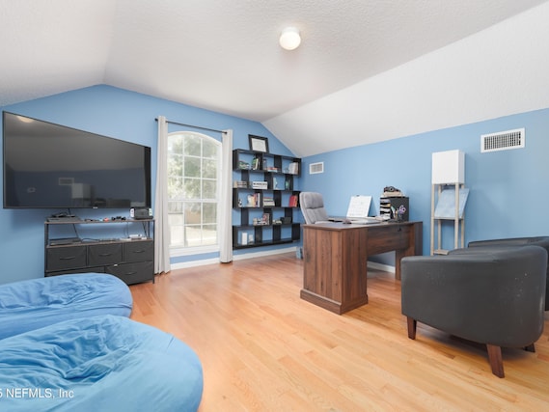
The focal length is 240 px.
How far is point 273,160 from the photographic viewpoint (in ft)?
17.4

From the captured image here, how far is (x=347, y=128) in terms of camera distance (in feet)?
14.0

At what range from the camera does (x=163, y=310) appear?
246cm

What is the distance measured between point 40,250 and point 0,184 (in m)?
0.85

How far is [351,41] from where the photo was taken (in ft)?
7.96

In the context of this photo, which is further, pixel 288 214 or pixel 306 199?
pixel 288 214

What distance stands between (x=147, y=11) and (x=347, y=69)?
219 cm

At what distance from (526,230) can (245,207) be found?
397 cm

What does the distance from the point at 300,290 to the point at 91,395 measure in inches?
87.8

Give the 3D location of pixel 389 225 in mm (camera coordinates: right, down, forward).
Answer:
(1402, 235, 2969)

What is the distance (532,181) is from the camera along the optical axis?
271cm

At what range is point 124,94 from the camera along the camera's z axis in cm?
357

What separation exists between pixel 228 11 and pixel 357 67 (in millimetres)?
1639

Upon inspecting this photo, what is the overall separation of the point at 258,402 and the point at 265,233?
3967 millimetres

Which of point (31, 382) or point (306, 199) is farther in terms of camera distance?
point (306, 199)

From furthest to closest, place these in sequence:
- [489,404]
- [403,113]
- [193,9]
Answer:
[403,113] > [193,9] > [489,404]

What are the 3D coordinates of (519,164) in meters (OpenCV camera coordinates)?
(2.82, -0.48, 2.79)

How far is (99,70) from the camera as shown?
298 centimetres

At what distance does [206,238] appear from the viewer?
4.50 m

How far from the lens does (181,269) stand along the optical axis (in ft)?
13.1

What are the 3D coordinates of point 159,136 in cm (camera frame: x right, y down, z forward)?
(-176, -106, 375)

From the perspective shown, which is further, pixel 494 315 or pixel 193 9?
pixel 193 9

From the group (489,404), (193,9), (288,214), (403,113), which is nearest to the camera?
(489,404)
